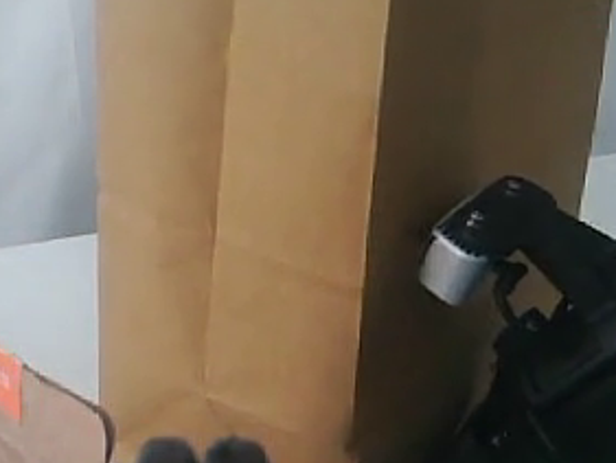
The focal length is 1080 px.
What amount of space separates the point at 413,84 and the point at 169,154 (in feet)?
0.353

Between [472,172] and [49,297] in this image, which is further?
[49,297]

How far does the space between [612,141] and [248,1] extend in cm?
77.6

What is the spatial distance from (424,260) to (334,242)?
0.137 feet

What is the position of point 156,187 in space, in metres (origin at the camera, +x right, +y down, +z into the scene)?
(-0.061, -0.018, 0.435)

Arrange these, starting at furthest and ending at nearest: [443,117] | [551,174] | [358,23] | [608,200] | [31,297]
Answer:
[608,200] → [31,297] → [551,174] → [443,117] → [358,23]

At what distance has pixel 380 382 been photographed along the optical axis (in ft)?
1.369

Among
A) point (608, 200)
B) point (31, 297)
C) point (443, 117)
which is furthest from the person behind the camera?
point (608, 200)

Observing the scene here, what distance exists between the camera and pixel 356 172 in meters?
0.373

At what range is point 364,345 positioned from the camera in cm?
40.0

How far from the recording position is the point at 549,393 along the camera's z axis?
0.390m

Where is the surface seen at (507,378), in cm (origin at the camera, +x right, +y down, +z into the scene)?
(7.3, 5.4, 41.2)

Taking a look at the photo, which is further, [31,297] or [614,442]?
[31,297]

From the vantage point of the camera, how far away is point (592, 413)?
38.3cm

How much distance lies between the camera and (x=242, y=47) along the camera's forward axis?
390 mm

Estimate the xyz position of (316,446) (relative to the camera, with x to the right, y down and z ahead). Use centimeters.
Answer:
(0.3, 8.3, 42.2)

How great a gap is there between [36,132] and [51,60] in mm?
58

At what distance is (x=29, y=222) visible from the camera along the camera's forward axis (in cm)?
85.1

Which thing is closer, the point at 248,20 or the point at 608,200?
the point at 248,20

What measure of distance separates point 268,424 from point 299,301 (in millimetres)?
60

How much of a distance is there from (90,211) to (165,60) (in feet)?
1.567

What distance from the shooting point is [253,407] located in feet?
1.433

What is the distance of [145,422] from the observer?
48.6cm
